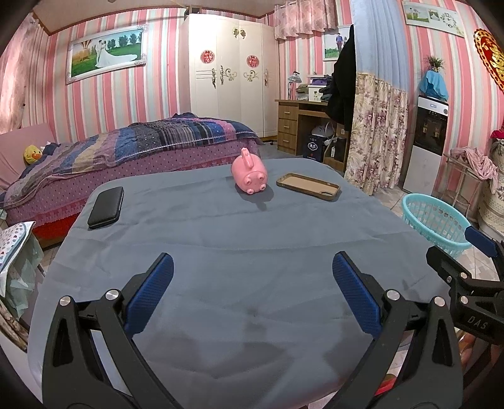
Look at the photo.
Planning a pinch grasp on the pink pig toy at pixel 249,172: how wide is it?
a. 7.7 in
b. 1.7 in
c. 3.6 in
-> c. 3.6 in
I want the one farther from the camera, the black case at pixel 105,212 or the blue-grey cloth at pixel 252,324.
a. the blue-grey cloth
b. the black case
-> b. the black case
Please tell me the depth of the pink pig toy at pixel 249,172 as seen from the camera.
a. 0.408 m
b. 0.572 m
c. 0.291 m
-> a. 0.408 m
